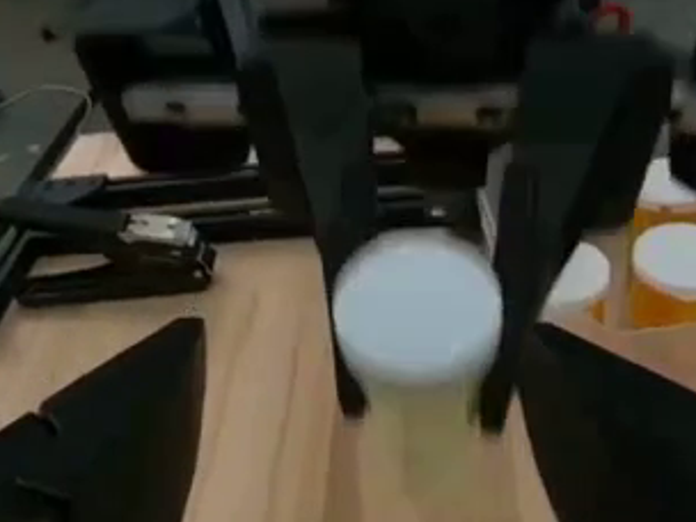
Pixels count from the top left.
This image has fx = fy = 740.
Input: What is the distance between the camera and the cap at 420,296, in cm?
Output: Approx. 11.1cm.
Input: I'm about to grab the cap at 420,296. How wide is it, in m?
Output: Approx. 0.025m.
